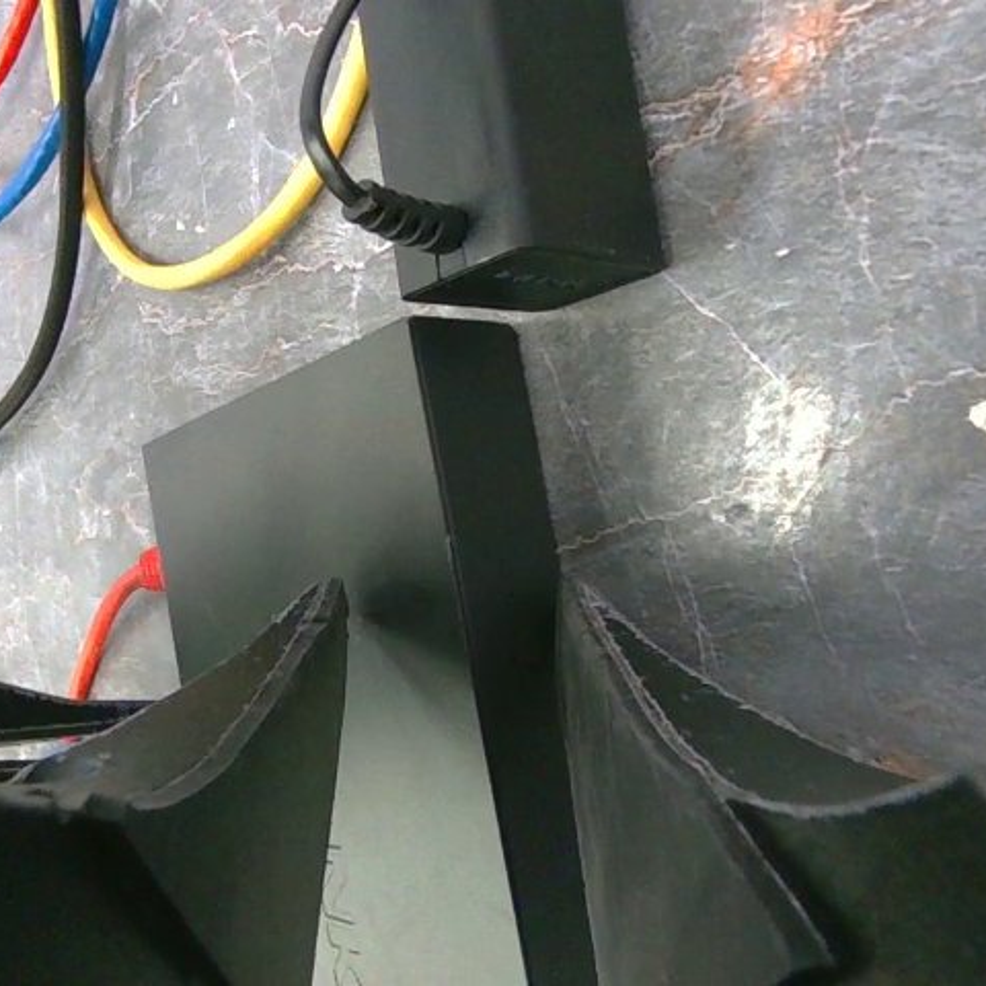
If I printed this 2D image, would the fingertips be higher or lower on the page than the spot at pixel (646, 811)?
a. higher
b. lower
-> a
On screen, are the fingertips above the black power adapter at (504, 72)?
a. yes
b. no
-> b
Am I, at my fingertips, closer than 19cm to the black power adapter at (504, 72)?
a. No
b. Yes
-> b
